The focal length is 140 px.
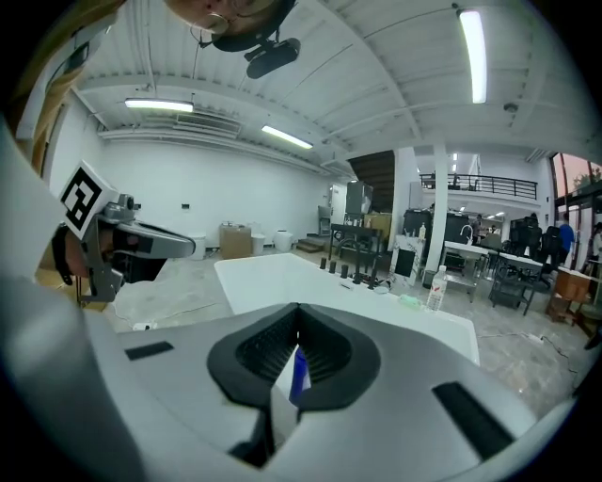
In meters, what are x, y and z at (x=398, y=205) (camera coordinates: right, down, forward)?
(2.098, -0.657, 2.697)

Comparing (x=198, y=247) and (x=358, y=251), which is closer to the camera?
(x=358, y=251)

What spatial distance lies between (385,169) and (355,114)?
1.883 meters

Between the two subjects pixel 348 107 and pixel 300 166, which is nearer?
pixel 348 107

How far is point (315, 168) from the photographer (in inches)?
163.65

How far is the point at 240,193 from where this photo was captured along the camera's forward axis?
342.2 centimetres

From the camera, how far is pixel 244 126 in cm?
258.4

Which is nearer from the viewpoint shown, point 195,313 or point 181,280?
point 195,313

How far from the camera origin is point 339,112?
202.5cm

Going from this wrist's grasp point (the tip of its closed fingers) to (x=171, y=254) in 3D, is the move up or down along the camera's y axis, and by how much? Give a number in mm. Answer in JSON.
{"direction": "up", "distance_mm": 30}

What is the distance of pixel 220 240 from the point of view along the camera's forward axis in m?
3.021

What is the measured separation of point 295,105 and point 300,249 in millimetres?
3406

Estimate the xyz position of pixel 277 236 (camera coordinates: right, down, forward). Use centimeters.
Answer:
(-65.7, 2.1, 390.6)

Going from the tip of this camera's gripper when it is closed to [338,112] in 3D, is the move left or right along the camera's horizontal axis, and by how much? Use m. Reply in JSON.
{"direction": "right", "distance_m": 0.663}

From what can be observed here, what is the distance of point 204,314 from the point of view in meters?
1.125

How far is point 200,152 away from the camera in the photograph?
2.658 meters

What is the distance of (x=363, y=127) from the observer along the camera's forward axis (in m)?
2.335

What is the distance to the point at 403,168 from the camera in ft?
9.243

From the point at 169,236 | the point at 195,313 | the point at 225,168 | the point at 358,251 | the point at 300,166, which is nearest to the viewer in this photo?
the point at 169,236

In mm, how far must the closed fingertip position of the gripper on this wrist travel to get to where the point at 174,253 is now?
159

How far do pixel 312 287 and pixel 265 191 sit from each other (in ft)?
11.188

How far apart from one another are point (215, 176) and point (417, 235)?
455.9 cm

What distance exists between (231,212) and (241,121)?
6.835 feet

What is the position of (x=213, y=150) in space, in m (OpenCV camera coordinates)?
(-2.157, -2.093, 2.820)

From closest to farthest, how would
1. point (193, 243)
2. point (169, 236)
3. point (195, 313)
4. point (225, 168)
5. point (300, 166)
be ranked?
point (169, 236) < point (193, 243) < point (195, 313) < point (225, 168) < point (300, 166)

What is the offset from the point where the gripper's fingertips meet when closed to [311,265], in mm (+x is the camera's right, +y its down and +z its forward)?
(91, 193, 1043)

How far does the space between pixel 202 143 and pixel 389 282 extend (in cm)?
474.5
